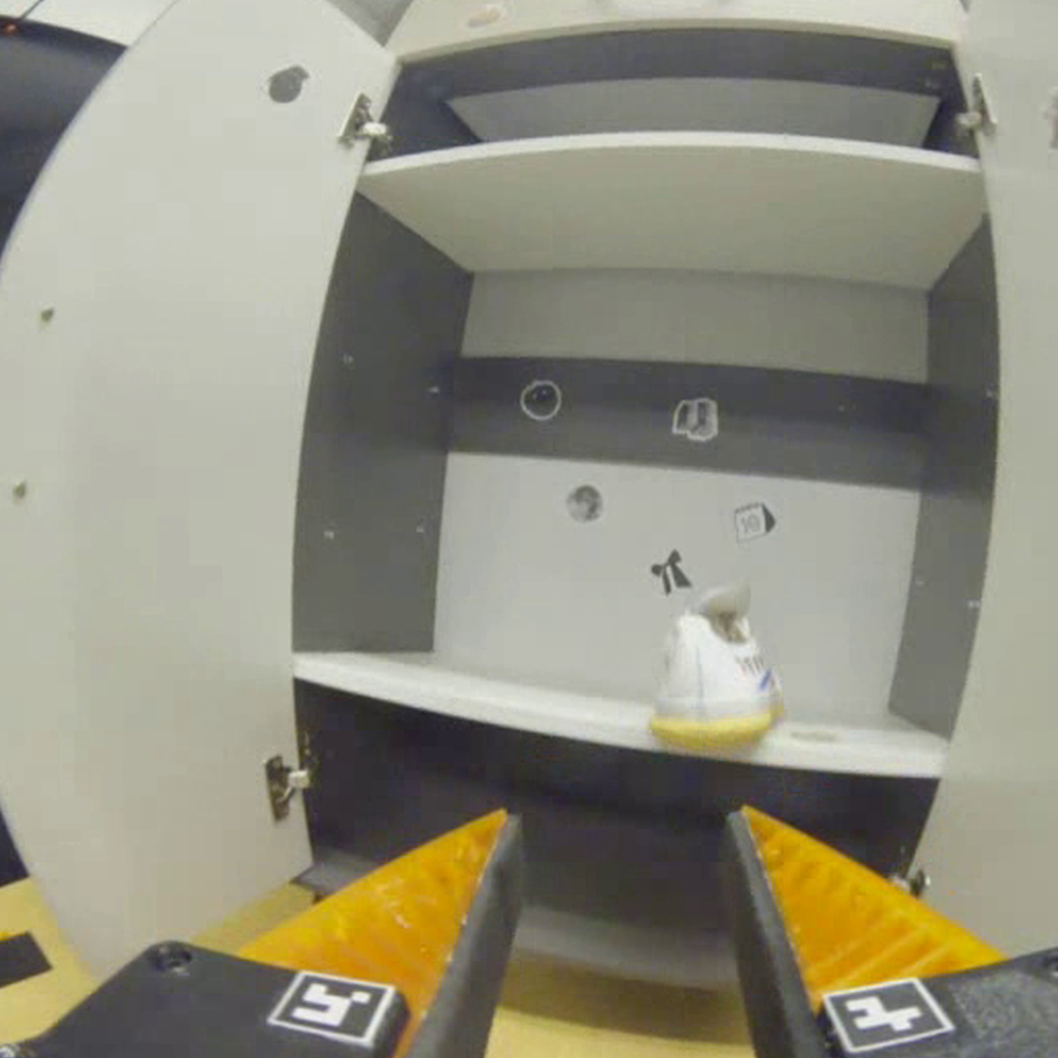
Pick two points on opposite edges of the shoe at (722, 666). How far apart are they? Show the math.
Physical span: about 6.2 cm
Edge pixels: (665, 666), (768, 666)
Span in pixels = 768 - 665 = 103 px
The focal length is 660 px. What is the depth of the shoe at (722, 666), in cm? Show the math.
Distance = focal length * physical span / span in pixels = 660 * 6.2 / 103 = 39.7 cm
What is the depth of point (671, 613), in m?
0.715
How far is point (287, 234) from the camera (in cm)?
34.6
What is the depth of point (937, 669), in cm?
51.3
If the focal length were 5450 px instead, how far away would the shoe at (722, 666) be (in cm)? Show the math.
Distance = focal length * physical span / span in pixels = 5450 * 6.2 / 103 = 328.1 cm
